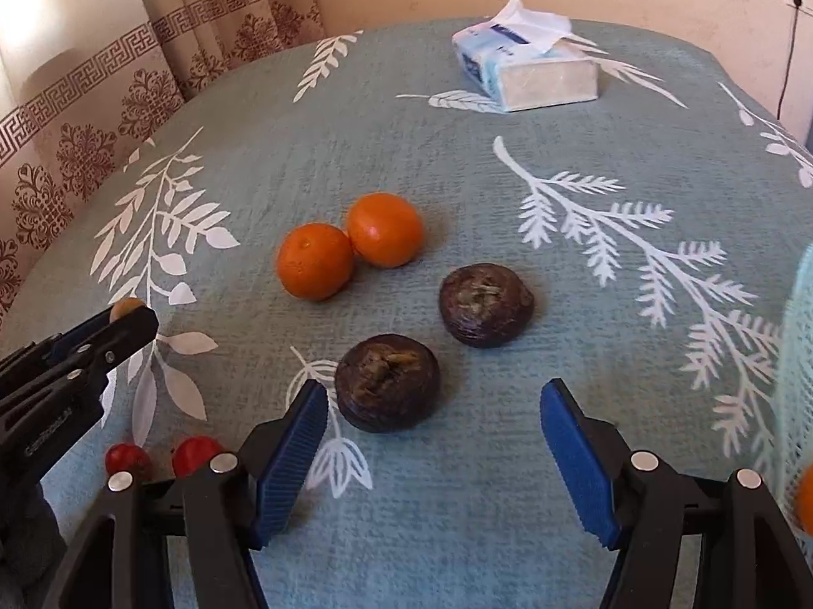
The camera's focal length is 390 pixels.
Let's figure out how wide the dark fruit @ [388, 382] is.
1.6 inches.
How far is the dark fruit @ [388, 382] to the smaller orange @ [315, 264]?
2.8 inches.
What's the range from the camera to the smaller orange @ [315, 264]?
6.9 inches.
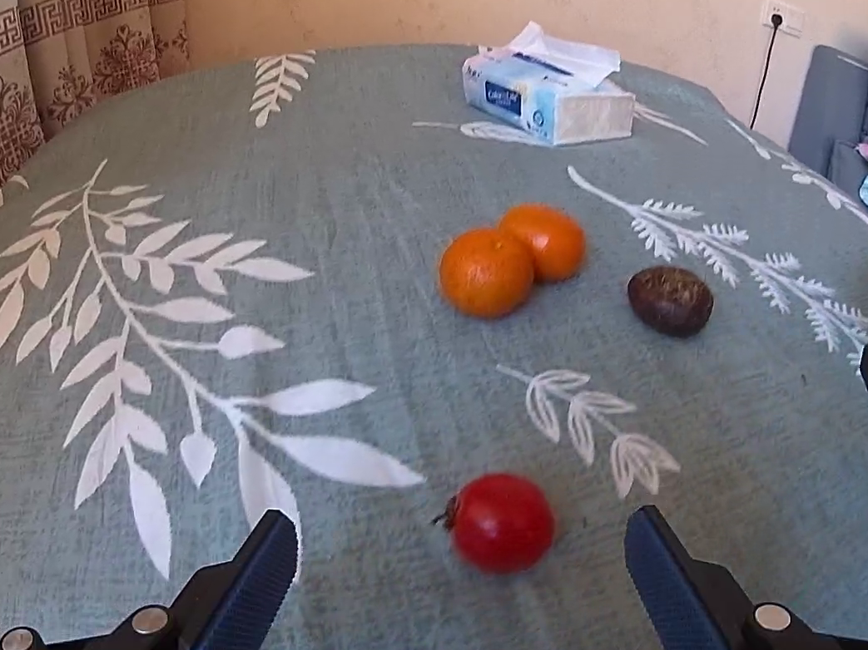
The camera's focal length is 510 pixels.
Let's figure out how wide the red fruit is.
1.1 inches.
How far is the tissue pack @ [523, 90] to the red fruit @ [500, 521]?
13.3 inches.
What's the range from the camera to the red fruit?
5.2 inches.
